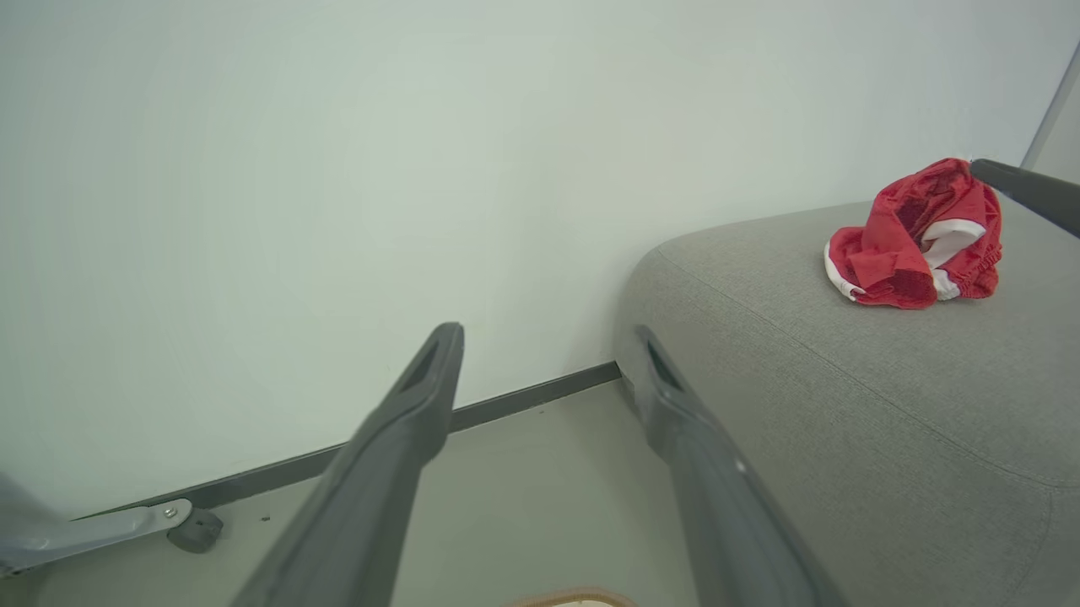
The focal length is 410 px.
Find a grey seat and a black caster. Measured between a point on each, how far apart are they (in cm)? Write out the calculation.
Grey seat: pixel (843, 378), depth ≈ 39.0 cm
Black caster: pixel (195, 529), depth ≈ 53.9 cm
Difference in the image plane ≈ 79.8 cm
Depth difference = 53.9 - 39.0 = 14.9 cm
Straight-line distance = sqrt(difference in the image plane^2 + depth difference^2) = sqrt(79.8^2 + 14.9^2) = 81.2 cm
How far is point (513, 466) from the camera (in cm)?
67.8
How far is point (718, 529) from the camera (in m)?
0.078
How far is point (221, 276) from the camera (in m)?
0.468
